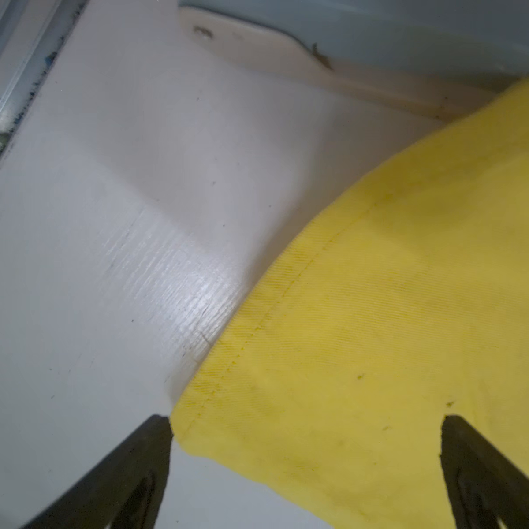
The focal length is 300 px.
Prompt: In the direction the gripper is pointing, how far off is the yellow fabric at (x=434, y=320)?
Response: about 0.056 m

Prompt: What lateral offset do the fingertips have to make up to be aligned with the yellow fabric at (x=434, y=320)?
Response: 0.063 m to the right

